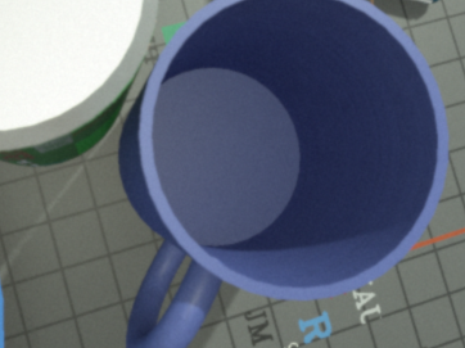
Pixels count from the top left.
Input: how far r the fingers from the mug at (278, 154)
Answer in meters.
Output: The distance from the fingertips to the mug at (278, 154) is 0.131 meters.
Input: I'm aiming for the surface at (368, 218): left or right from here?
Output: For alignment with the surface at (368, 218), the direction of travel is right.
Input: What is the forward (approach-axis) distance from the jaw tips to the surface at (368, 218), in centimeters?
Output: The along-axis distance from the fingertips to the surface at (368, 218) works out to 5.0 centimeters.
